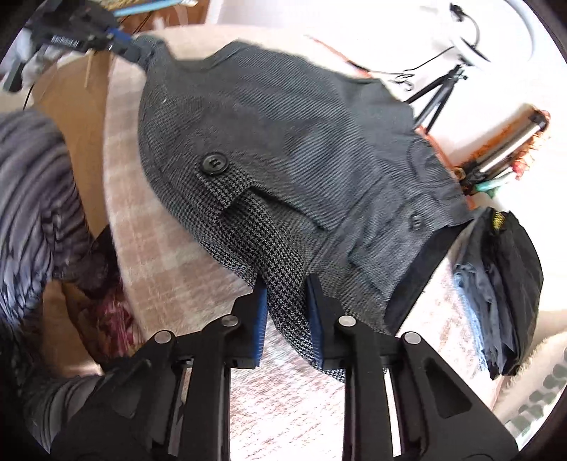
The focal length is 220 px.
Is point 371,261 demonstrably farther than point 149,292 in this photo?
Yes

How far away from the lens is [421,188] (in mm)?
233

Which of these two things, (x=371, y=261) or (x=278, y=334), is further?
(x=371, y=261)

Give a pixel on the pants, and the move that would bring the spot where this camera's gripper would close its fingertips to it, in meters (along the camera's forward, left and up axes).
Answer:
[284,142], offset (0.061, 0.002, 0.111)

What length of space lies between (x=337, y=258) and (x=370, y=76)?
1.857ft

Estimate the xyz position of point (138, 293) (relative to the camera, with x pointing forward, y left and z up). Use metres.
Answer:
(0.120, 0.099, -0.047)

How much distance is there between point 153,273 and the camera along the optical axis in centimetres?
12.9

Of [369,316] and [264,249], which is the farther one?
[369,316]

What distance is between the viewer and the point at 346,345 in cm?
6.6

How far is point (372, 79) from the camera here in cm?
37.2

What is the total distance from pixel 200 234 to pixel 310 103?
18.9cm

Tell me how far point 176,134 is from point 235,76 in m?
0.131

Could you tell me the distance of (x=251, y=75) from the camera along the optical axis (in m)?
0.223

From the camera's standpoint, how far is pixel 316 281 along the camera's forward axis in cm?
10.5

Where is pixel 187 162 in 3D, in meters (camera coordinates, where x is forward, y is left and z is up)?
(0.133, 0.064, 0.041)

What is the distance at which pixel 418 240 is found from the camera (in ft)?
0.662

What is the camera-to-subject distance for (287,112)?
0.684 ft

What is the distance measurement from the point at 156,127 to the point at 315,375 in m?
0.228
